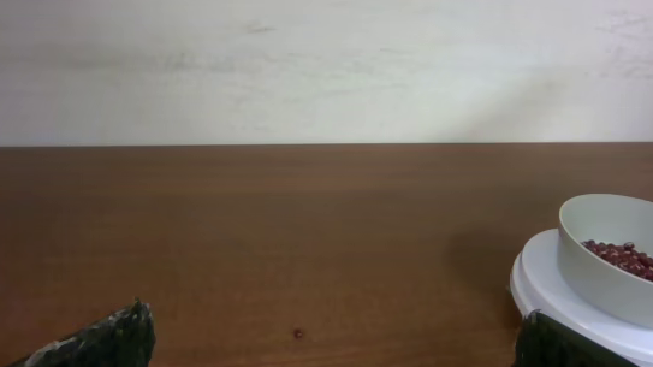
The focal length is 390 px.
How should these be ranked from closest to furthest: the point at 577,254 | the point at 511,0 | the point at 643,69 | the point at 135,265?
the point at 577,254 → the point at 135,265 → the point at 511,0 → the point at 643,69

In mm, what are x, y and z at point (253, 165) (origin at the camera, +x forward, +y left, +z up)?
(555, 102, 25)

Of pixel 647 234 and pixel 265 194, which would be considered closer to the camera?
pixel 647 234

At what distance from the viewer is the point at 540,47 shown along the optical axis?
57.9cm

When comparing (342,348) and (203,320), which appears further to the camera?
(203,320)

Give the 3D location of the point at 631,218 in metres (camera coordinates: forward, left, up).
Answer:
(0.320, -0.262, -0.030)

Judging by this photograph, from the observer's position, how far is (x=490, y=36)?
1.863ft

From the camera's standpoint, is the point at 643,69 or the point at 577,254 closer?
the point at 577,254

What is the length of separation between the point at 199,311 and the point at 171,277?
5.3 centimetres

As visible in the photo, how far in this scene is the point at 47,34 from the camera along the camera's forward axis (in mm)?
534

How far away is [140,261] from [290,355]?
18.1 centimetres

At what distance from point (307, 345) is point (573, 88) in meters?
0.592

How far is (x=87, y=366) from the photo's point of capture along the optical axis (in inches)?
2.83

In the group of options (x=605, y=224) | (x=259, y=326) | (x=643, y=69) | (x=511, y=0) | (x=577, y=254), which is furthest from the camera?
(x=643, y=69)

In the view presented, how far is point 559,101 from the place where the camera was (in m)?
0.623

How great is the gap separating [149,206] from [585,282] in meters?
0.434

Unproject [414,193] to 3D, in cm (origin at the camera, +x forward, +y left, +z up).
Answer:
(49.7, -11.3, -1.2)

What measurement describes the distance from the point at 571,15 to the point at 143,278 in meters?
0.652

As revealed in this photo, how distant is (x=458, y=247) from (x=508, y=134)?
0.334 metres

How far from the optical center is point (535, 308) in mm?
290

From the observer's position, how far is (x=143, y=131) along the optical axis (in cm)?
60.7

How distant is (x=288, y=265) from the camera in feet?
1.217

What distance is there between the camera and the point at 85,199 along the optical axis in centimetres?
46.8
